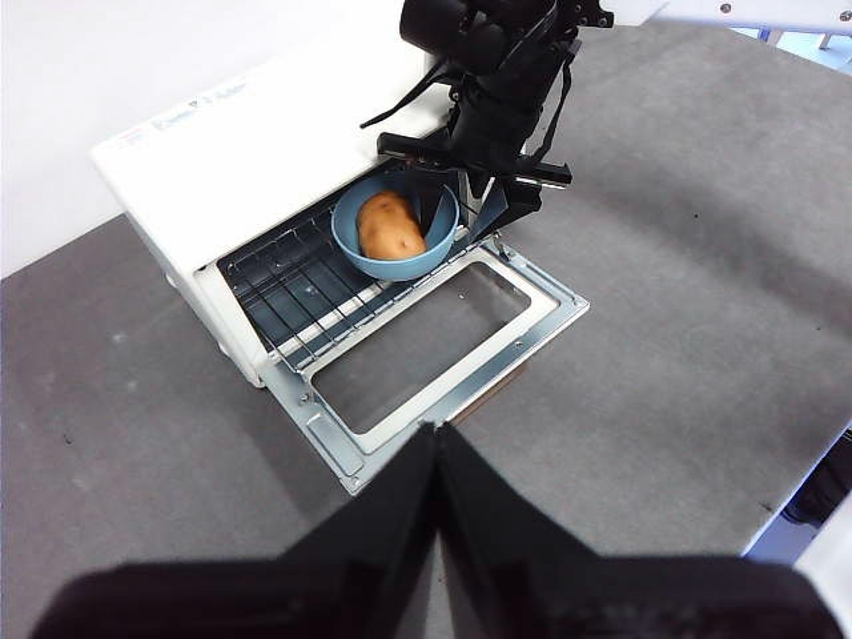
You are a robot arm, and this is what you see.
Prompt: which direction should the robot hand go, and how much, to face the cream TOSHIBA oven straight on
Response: 0.171 m left, then 0.002 m up.

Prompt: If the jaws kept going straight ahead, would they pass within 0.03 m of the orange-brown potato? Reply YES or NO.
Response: NO.

